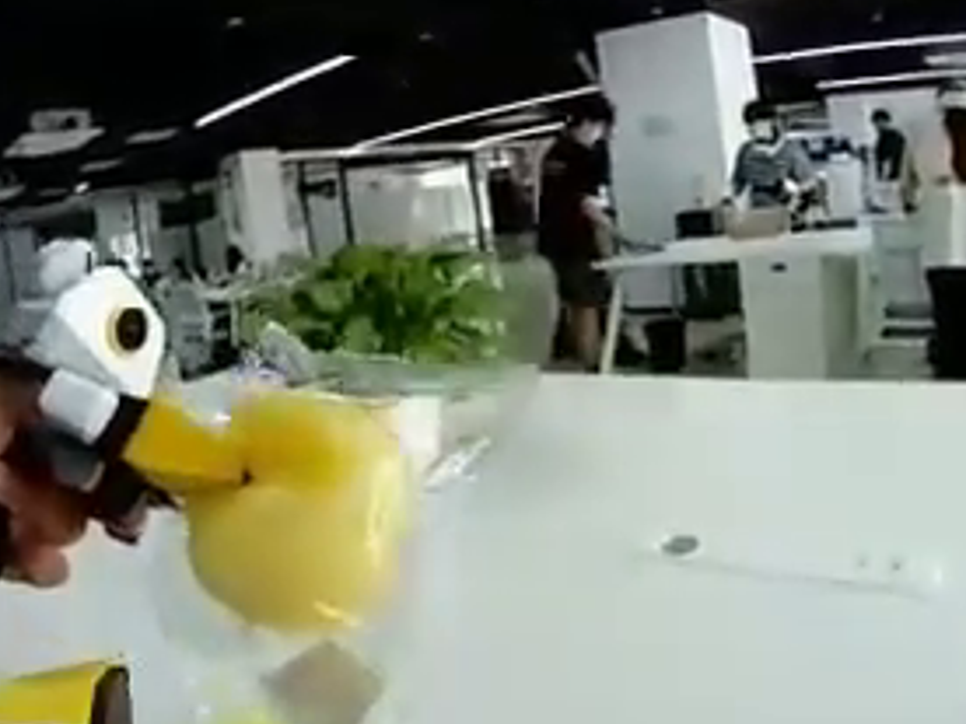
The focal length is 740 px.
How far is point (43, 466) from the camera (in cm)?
26.3
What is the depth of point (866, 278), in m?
3.24
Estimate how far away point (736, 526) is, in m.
0.71
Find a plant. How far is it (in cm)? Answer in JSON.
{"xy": [376, 302], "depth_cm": 89.2}
